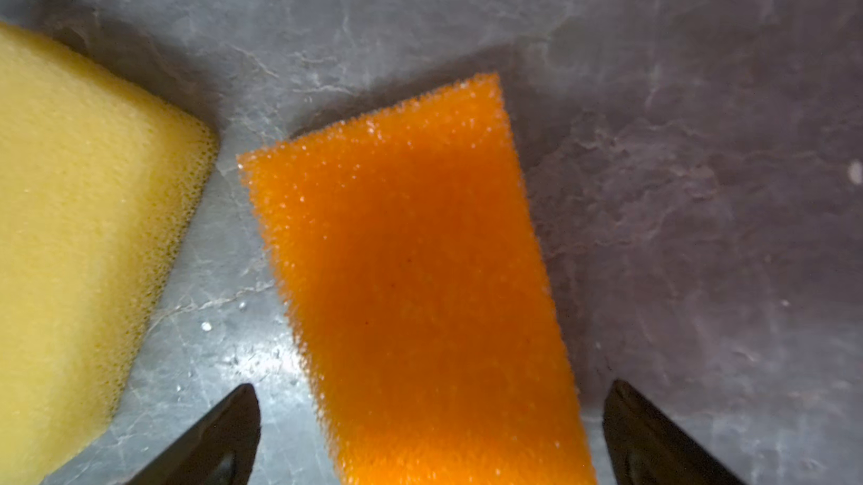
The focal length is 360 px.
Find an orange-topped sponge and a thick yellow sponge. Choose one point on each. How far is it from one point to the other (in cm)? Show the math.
Orange-topped sponge: pixel (414, 289), depth ≈ 9.7 cm
Thick yellow sponge: pixel (46, 236), depth ≈ 9.0 cm
Gap across the image ≈ 9.4 cm
Depth gap = 9.7 - 9.0 = 0.7 cm
Distance = sqrt(gap across the image^2 + depth gap^2) = sqrt(9.4^2 + 0.7^2) = 9.4 cm
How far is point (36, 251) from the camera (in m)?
0.090
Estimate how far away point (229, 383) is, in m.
0.120
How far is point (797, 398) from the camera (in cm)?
11.1
